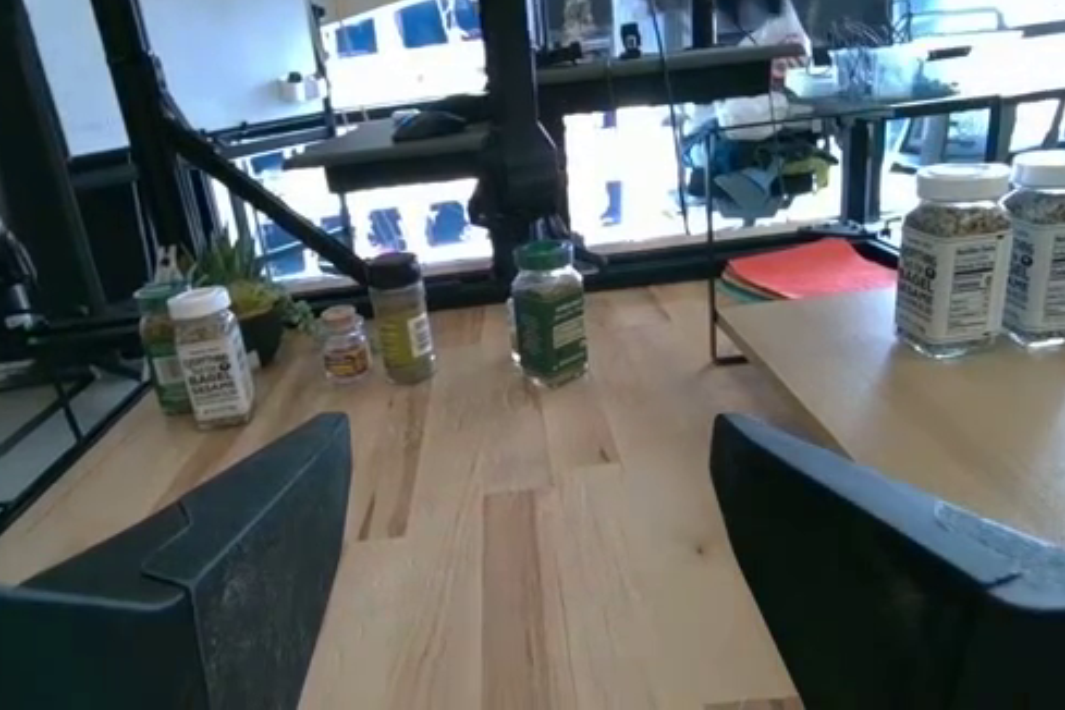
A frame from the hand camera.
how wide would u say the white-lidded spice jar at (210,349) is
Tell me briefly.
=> roughly 2.0 inches
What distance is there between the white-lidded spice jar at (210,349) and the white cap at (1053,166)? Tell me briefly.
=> Somewhere around 21.9 inches.
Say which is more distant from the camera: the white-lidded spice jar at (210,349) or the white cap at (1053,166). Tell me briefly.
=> The white-lidded spice jar is the more distant one.
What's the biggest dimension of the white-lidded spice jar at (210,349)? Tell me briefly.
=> 4.5 inches end to end.
